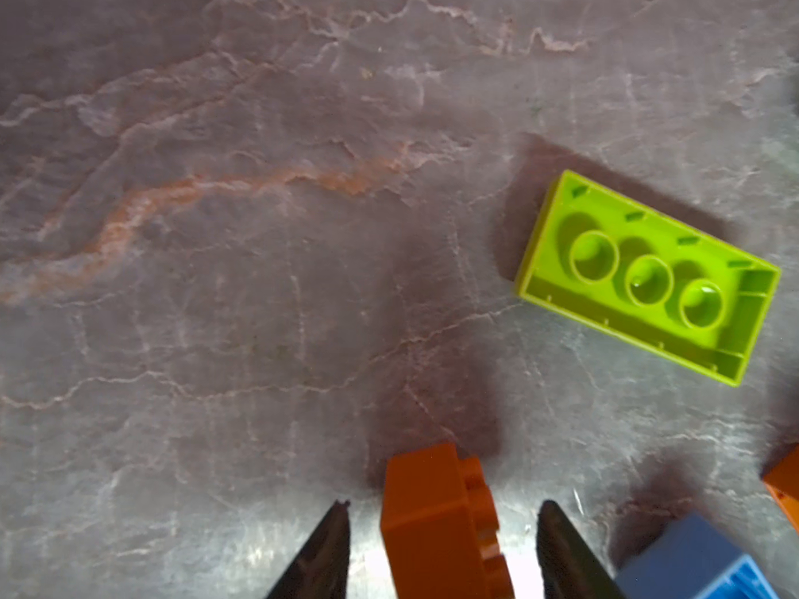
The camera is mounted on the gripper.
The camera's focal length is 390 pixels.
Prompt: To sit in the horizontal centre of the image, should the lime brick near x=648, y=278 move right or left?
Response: Left.

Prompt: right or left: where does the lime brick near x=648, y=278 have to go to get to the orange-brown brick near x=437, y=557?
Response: Left.

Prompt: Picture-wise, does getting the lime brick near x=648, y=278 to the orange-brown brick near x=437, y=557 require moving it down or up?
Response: Down.

